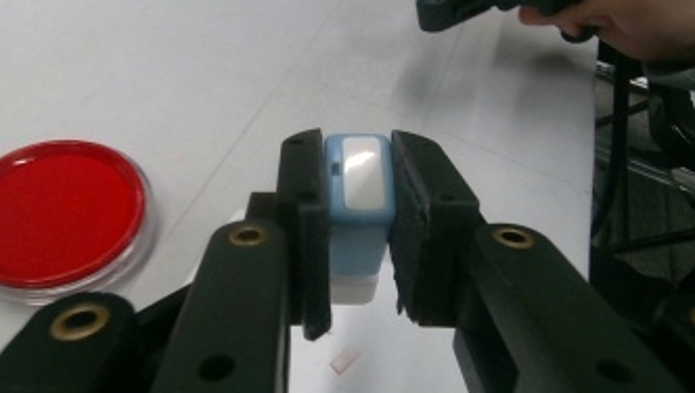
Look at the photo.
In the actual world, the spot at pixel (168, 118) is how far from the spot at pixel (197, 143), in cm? About 2.4 centimetres, straight-line.
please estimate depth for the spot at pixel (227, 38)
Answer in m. Somewhere near 0.298 metres.
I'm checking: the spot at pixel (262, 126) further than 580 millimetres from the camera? no
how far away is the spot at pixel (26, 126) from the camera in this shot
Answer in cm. Around 22.6 centimetres.
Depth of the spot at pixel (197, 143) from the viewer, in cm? Close to 24.2 centimetres.
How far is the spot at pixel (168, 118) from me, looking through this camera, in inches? Approximately 9.8 inches.
